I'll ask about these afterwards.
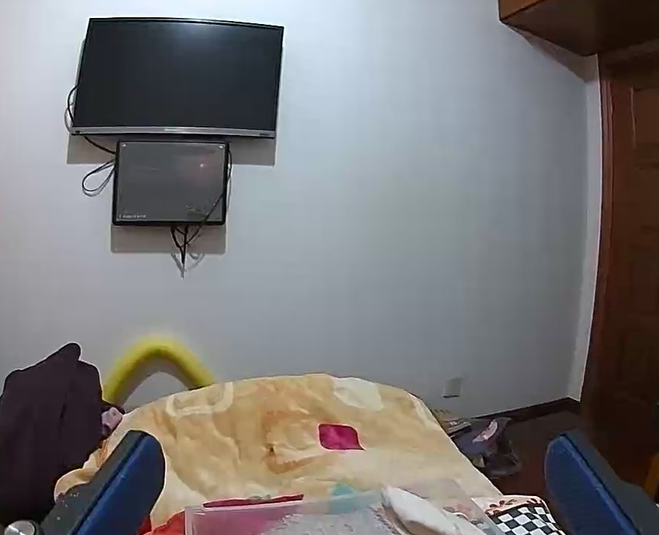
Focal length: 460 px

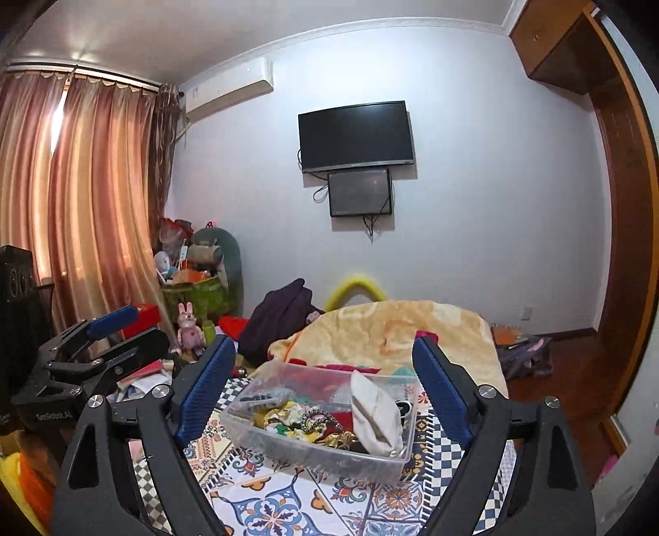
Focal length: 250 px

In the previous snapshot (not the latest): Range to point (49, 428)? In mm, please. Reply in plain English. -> 744 mm.
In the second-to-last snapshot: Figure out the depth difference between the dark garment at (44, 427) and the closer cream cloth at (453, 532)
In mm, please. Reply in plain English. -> 451 mm farther.
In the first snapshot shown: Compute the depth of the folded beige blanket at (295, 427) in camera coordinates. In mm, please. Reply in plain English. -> 877 mm or so.
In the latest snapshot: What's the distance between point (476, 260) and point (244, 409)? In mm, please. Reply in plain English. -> Roughly 1612 mm.
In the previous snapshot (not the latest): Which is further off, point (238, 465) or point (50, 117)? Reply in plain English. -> Point (50, 117) is deeper.
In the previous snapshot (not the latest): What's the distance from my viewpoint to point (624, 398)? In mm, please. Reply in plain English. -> The camera is 1927 mm from point (624, 398).
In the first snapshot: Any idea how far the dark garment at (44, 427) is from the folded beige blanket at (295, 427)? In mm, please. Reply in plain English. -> ~517 mm
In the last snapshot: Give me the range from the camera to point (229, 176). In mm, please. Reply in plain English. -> Point (229, 176) sits about 1821 mm away.
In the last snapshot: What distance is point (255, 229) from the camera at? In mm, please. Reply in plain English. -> Maybe 1854 mm.
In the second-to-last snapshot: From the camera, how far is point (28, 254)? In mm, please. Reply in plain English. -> It's about 1385 mm away.
